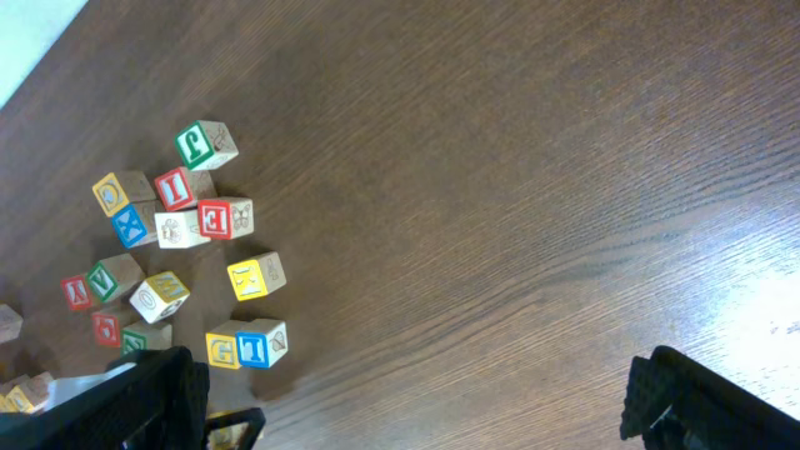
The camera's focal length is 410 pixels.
> How far does the arm still need to advance before the fingertips are even with the green-faced cube seen at <204, 141>? In cm, please. Tell me briefly.
Roughly 24.0 centimeters ahead of the tips.
> is the red-faced cube seen at <184, 186> left of the jaws
yes
> The red-faced cube seen at <184, 186> — how far ahead of the fingertips along the approach axis? In cm, please. Tell me briefly.
Something like 23.7 centimeters.
> What's the lateral misalignment of the green-faced cube seen at <204, 141> relative to the jaws? In cm, please. Tell me briefly.
I'd say 15.1 centimeters left.
